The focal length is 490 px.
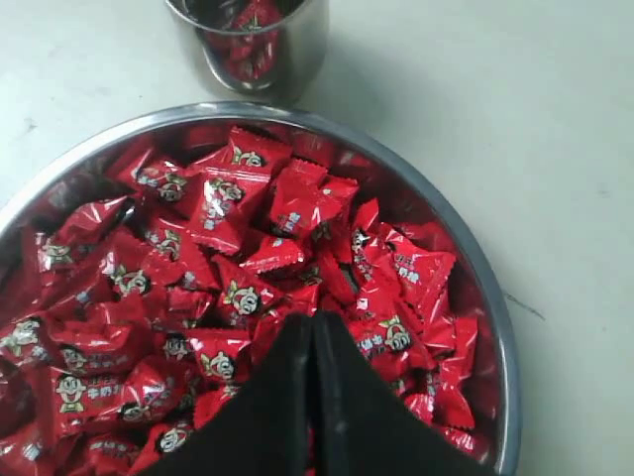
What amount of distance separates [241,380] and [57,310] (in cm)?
8.4

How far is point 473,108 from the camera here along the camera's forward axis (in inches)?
10.35

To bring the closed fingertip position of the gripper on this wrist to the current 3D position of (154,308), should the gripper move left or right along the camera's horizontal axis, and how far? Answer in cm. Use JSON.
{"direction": "left", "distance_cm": 6.2}

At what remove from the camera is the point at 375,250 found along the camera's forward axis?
8.74 inches

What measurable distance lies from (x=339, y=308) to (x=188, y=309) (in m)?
0.06

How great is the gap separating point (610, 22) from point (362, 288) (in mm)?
209

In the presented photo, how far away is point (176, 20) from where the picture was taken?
0.625 feet

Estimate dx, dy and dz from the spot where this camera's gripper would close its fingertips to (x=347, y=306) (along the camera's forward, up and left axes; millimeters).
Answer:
(103, -9, -15)

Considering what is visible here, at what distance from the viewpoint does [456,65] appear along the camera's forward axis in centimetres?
26.9

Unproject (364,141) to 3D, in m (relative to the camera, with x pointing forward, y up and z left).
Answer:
(0.219, 0.034, -0.022)

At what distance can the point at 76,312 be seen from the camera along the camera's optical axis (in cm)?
21.1

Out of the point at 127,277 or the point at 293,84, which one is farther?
the point at 293,84

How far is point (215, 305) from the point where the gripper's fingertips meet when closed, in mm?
93

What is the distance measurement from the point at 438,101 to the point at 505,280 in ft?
0.33

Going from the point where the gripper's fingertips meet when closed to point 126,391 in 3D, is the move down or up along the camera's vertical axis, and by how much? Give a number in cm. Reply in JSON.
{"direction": "down", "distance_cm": 3.7}

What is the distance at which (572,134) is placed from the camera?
260 mm

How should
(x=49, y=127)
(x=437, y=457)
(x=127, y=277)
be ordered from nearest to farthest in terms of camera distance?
(x=437, y=457), (x=127, y=277), (x=49, y=127)

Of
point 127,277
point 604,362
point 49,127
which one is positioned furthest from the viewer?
point 49,127

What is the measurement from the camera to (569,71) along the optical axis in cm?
26.9

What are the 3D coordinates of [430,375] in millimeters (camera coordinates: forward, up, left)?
(212, -68, -50)

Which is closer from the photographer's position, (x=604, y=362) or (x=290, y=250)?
(x=290, y=250)

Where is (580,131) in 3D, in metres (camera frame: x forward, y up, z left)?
(0.260, 0.045, -0.140)

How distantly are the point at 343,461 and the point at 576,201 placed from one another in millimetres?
233

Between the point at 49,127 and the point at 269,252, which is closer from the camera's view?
the point at 269,252

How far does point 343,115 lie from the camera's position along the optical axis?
262mm

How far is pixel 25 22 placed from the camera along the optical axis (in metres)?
0.27

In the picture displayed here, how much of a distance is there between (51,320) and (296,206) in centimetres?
11.4
